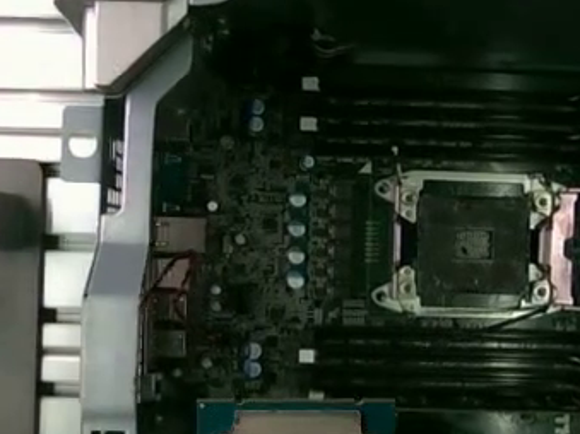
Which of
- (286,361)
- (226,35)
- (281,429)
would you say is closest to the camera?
(281,429)

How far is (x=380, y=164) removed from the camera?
1.165 feet

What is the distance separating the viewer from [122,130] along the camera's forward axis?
0.704 feet

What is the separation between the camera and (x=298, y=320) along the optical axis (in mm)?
350

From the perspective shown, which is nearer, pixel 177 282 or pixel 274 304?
pixel 177 282

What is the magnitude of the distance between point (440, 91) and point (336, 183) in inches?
2.90

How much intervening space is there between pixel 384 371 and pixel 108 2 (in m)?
0.231

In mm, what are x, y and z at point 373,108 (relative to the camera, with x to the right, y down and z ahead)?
(43, -56, 354)

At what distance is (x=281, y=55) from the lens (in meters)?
0.343

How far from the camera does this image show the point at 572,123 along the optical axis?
0.359 m

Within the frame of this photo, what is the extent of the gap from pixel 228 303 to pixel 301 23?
14.4 cm

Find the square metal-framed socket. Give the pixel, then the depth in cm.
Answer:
[467,241], 35.5 cm

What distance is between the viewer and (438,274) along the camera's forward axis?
13.91 inches

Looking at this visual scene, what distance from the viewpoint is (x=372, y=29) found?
0.294 metres

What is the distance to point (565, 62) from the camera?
1.130ft

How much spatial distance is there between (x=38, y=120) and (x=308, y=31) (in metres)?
0.159

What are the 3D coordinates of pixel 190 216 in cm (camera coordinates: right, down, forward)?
(-4.8, 0.0, 32.5)
